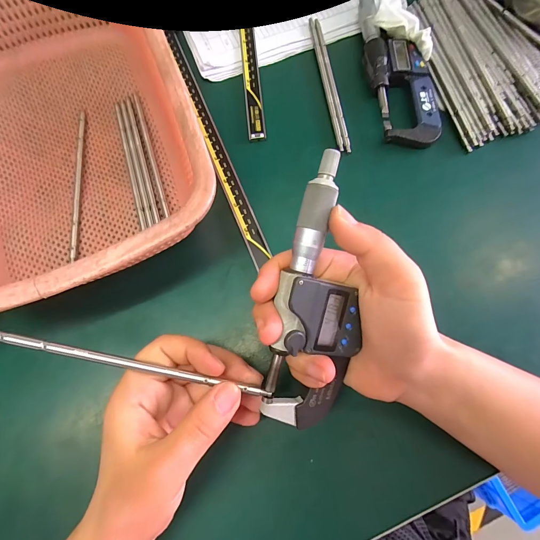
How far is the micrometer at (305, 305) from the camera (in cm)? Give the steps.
Edges: (338, 150), (305, 428)
True size: about 15.9 cm
Size in pixels = sqrt((338 - 305)^2 + (428 - 150)^2) = 280 px
Focal length: about 310 px
Distance = focal length * true size / size in pixels = 310 * 15.9 / 280 = 17.6 cm
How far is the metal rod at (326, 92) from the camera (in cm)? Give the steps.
Edges: (310, 17), (342, 152)
True size: about 13.5 cm
Size in pixels = sqrt((342 - 310)^2 + (152 - 17)^2) = 139 px
Distance = focal length * true size / size in pixels = 310 * 13.5 / 139 = 30.1 cm
